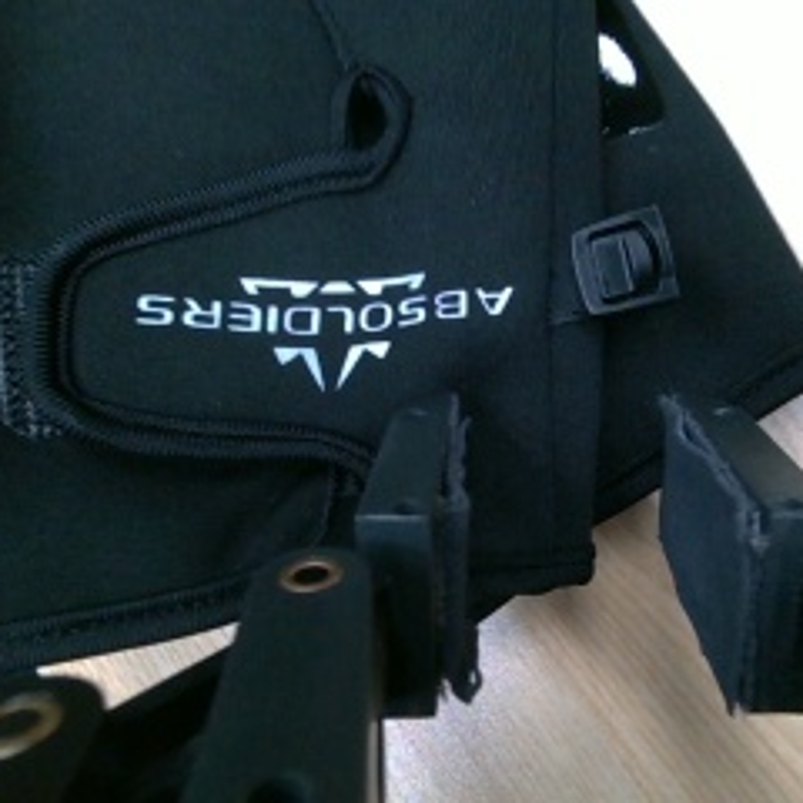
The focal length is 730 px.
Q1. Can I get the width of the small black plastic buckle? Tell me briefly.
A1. It measures about 0.5 inches.

